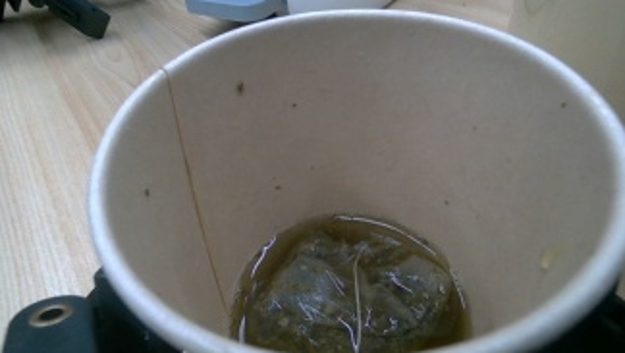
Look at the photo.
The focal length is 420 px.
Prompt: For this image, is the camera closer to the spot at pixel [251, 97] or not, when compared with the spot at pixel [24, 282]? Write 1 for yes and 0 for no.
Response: 1

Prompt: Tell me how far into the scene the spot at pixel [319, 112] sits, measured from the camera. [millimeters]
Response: The spot at pixel [319, 112] sits about 114 mm away.

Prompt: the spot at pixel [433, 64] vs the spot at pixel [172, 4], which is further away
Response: That's the spot at pixel [172, 4].

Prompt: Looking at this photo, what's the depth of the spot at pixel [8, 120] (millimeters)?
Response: I'd estimate 250 mm.

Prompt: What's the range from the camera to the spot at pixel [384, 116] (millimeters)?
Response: The camera is 112 mm from the spot at pixel [384, 116].

